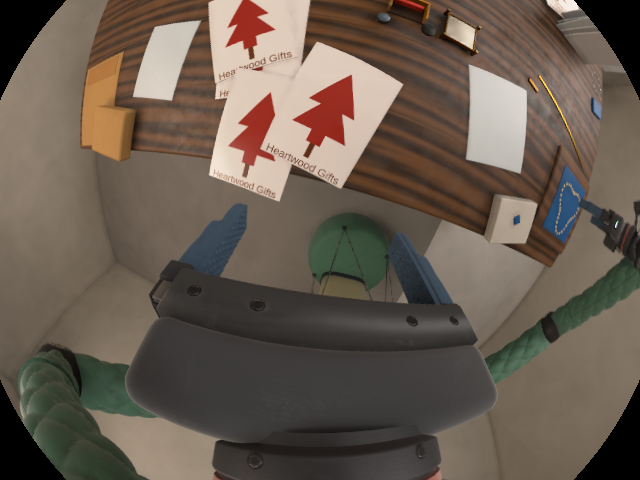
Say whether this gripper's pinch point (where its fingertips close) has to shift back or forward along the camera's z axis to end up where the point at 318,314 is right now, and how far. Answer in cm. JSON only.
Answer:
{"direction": "back", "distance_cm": 9.3}

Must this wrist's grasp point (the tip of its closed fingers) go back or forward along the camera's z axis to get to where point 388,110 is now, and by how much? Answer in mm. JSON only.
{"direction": "forward", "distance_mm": 242}

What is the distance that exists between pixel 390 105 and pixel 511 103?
371 millimetres

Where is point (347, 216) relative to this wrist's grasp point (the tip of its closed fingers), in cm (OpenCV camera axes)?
(16.1, -13.1, 107.5)

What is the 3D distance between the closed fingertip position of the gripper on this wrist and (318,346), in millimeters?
108

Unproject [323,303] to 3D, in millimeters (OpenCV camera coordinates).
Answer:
(1, 20, 64)

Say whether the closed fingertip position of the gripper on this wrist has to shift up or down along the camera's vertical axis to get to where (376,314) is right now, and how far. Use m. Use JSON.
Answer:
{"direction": "down", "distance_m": 0.032}

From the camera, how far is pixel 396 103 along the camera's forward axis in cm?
38.4

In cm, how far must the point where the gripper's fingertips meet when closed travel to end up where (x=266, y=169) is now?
39.7

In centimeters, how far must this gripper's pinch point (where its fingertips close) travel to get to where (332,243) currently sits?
102.9

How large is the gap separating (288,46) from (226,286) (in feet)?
1.753

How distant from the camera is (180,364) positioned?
1.38 inches

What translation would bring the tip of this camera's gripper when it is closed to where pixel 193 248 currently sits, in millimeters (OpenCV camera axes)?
(-63, 12, -64)

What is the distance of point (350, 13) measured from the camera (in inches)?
10.98

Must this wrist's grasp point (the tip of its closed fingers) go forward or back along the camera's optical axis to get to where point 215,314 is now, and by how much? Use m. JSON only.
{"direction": "back", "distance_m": 0.102}

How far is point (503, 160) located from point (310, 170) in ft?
1.748

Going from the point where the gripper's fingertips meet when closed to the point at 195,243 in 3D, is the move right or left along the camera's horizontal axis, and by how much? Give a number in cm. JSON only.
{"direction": "left", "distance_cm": 6.4}

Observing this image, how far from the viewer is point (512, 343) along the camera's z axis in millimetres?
432

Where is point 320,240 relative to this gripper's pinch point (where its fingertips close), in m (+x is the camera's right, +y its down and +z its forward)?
(0.001, 0.010, 1.039)

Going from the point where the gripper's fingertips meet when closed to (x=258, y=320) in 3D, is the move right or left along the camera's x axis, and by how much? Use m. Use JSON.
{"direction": "left", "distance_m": 0.018}
